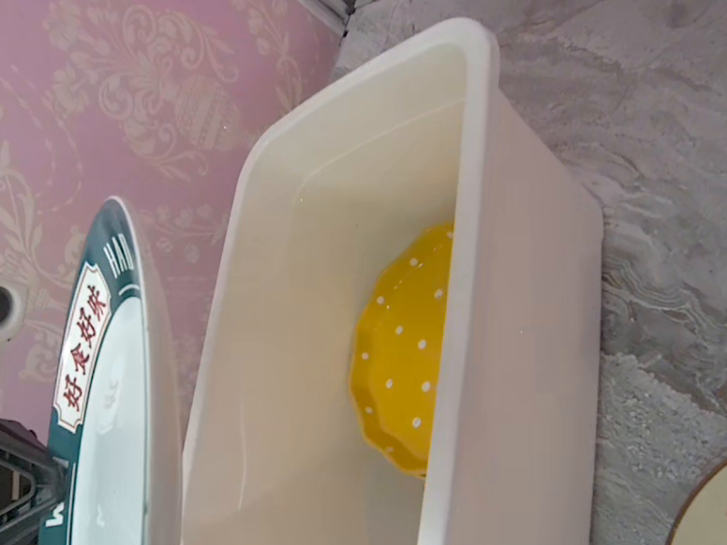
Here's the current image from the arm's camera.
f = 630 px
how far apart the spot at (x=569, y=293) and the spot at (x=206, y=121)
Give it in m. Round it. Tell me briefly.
Roughly 0.53 m.
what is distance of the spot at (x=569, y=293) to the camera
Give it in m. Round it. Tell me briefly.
Around 0.42 m.
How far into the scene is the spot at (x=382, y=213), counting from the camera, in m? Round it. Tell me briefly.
It's about 0.55 m away.
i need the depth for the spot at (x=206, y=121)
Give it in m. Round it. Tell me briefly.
Roughly 0.80 m.
